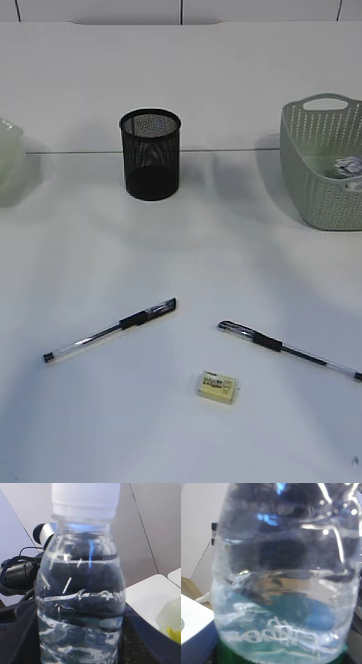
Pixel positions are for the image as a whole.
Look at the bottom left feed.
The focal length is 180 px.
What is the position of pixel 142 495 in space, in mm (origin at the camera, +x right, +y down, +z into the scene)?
(351, -532, 1268)

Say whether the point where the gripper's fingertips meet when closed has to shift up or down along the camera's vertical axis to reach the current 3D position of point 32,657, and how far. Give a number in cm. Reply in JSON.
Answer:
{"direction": "down", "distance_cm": 1.9}

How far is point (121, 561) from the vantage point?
146.2cm

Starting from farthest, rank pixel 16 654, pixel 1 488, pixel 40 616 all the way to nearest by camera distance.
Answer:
pixel 1 488 > pixel 40 616 > pixel 16 654

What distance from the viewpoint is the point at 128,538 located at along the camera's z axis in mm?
1397

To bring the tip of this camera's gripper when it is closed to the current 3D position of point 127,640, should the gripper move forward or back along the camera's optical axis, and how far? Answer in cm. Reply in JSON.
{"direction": "back", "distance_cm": 2.6}

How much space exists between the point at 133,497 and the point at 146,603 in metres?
0.83

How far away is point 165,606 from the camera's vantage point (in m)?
0.62

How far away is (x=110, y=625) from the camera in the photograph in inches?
3.49

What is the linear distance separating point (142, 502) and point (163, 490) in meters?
0.15

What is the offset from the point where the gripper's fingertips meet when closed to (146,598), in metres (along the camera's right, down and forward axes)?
(0.240, 0.082, 0.666)

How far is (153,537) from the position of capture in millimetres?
1407

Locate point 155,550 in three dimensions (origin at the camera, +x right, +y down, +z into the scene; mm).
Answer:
(500, -174, 1458)

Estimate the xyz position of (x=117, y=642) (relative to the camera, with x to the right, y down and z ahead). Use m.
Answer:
(0.013, 0.034, 0.094)

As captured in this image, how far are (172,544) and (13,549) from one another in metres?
1.19

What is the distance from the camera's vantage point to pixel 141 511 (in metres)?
1.32

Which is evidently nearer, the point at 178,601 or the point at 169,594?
the point at 178,601

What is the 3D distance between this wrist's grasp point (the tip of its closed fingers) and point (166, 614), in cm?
55.9

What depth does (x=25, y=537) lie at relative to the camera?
132.9 cm

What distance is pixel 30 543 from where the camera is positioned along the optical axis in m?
1.35

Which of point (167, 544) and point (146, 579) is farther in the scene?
point (167, 544)

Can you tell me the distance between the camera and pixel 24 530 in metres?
1.31

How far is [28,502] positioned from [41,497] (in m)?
0.10

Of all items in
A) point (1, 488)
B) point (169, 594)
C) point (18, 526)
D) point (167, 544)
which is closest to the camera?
point (169, 594)

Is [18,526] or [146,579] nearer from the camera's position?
[146,579]

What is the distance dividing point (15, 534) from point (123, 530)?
0.79m

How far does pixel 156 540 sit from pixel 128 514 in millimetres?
302
